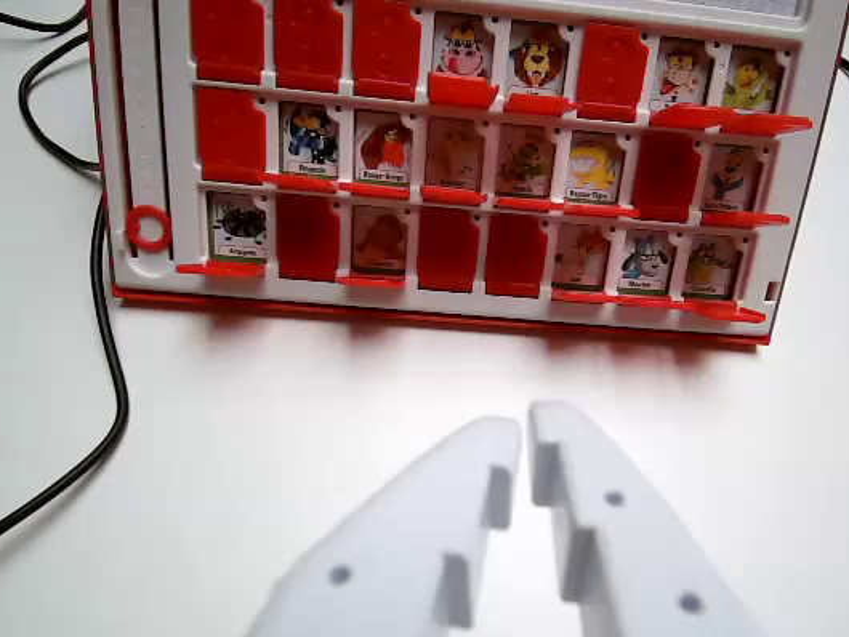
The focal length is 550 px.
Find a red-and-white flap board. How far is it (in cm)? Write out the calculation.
Pixel: (458, 160)
Edge pixels: (106, 171), (811, 171)
Span in the image = 811 - 106 = 705 px
Physical span ~ 30.5 cm
Distance from the camera = focal length * physical span / span in the image = 550 * 30.5 / 705 = 23.8 cm
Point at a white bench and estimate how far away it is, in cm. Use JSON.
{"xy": [846, 464], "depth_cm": 25.0}
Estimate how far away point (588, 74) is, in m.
0.23
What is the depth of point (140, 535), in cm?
21.0
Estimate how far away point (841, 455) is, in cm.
25.2
